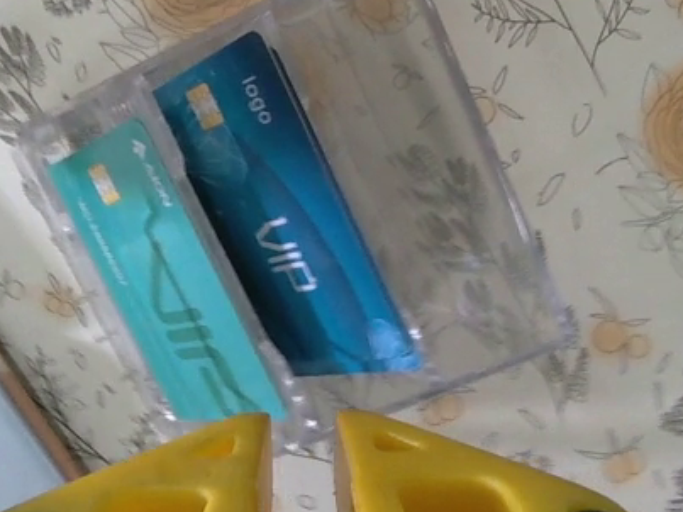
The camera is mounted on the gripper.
1. What is the current distance between the fingertips and the card at (275,204) in cm? Return JSON.
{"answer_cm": 7.9}
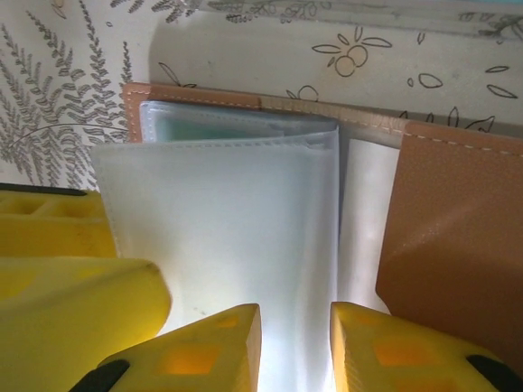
2. What is the current distance between the fingertips and the salmon-brown card holder at (479,266) in cm? Return JSON.
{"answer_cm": 4.8}
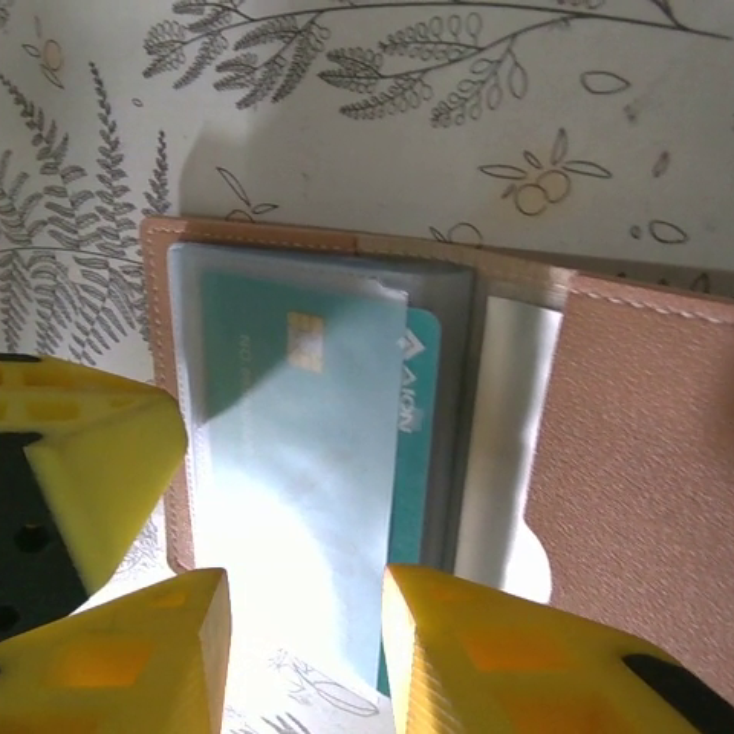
3. What is the current distance between the fingertips and the teal credit card at (292,493) in cm? Return JSON.
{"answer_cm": 3.6}
